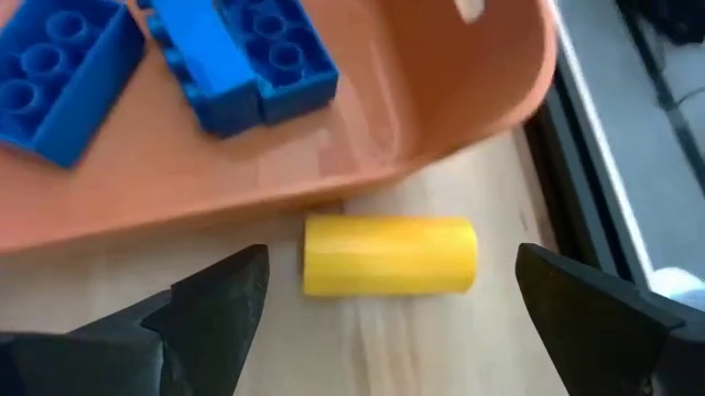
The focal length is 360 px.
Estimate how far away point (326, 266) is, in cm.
12.6
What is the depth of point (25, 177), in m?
0.138
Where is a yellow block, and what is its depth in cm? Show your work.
Pixel: (388, 255)
Endpoints: (303, 255), (477, 255)
Size in the image = 477 - 303 = 174 px
True size: about 6.5 cm
Depth = focal length * true size / size in the image = 360 * 6.5 / 174 = 13.4 cm
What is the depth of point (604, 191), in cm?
16.7
